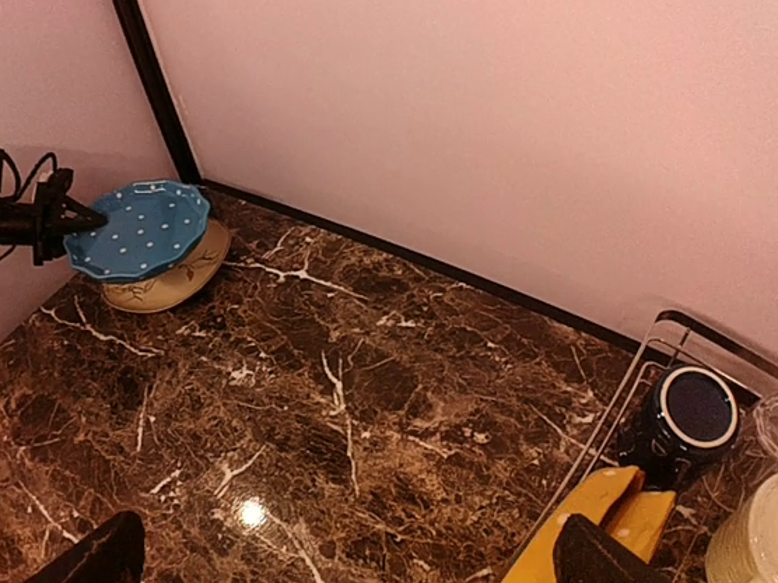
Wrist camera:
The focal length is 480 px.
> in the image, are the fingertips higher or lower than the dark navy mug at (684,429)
Lower
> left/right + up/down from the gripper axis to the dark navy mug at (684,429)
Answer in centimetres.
Right 24.2 centimetres, down 11.4 centimetres
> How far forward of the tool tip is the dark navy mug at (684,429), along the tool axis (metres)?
0.153 metres
